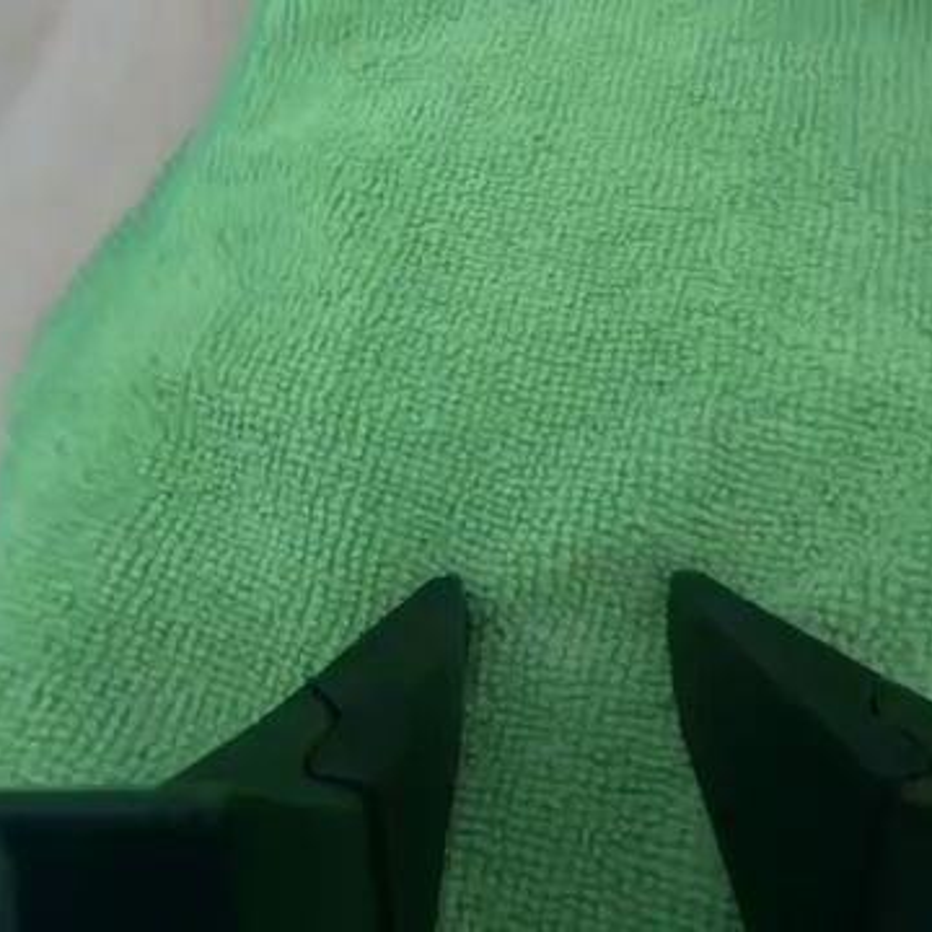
end effector centering move for the lime green towel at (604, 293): 0 centimetres to the right, 4 centimetres up
